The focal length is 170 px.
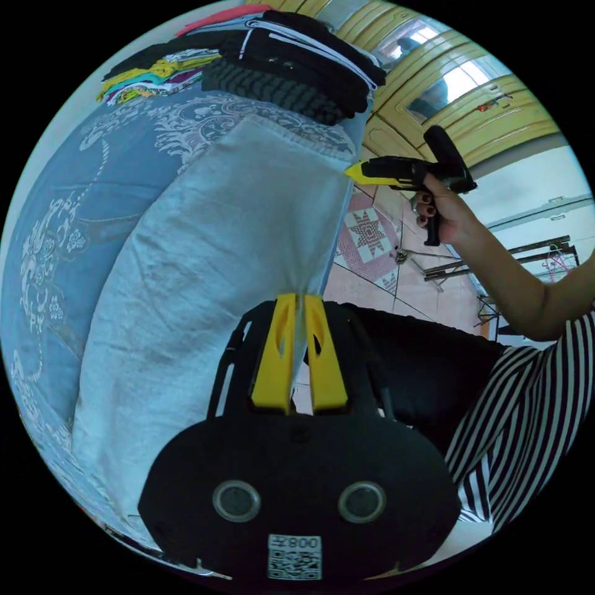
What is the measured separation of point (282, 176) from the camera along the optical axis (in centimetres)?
25.1

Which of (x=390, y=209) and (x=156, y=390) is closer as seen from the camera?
(x=156, y=390)

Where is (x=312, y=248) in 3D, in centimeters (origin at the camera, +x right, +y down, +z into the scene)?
(1.7, -8.1, 25.6)

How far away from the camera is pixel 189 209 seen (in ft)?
0.65

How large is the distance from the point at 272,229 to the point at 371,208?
1240 mm

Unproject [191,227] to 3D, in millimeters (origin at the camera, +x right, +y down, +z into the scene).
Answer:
(-152, -103, 200)

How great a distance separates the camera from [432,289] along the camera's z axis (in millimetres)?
1443

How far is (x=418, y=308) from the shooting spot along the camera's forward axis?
1.33 metres

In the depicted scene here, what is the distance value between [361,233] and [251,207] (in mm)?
1035

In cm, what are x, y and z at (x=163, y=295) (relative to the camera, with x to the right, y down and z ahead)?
(-16.9, -0.8, 17.3)

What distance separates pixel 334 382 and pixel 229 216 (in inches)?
9.72

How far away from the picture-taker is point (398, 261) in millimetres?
1218

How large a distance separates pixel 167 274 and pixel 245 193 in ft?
0.54

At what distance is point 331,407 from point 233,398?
3.9 cm

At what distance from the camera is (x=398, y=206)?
132.3 centimetres

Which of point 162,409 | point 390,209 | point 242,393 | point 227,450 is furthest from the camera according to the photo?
point 390,209

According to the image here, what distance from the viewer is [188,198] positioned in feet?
0.65

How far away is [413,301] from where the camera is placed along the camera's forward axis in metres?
1.29

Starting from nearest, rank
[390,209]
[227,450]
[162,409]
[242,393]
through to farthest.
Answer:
[227,450] < [242,393] < [162,409] < [390,209]

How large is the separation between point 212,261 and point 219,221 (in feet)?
0.20

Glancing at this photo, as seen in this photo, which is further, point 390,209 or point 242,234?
point 390,209

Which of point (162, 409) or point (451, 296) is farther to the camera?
point (451, 296)

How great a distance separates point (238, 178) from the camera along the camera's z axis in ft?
0.74
